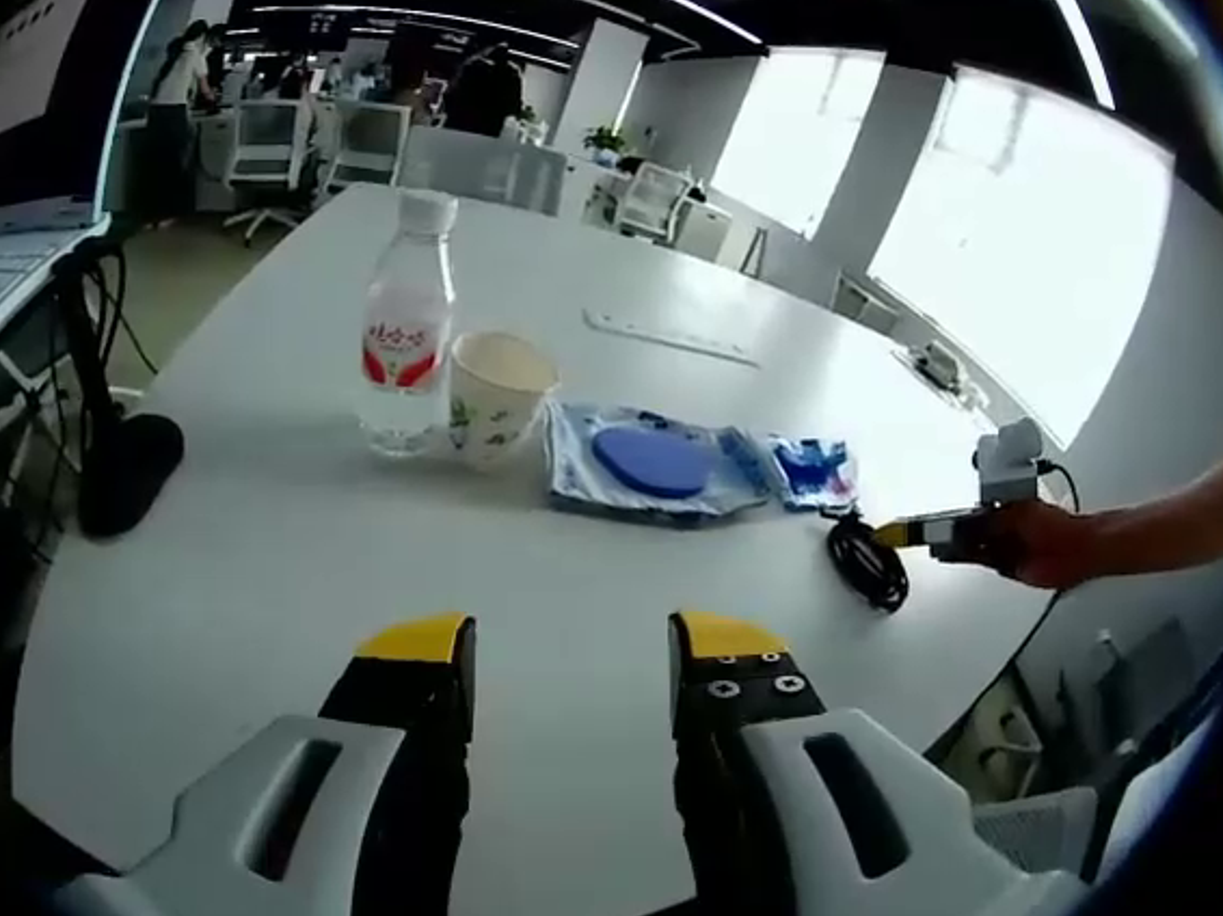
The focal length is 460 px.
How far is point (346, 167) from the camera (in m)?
2.115
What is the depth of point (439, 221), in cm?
22.0
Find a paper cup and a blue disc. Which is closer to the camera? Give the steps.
Paper cup: at (498, 394), depth ≈ 26.9 cm
Blue disc: at (651, 463), depth ≈ 36.4 cm
Comparison: 26.9 < 36.4
Closer: paper cup
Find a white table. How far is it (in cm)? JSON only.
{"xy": [256, 551], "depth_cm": 20.4}
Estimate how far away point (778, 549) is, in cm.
34.3
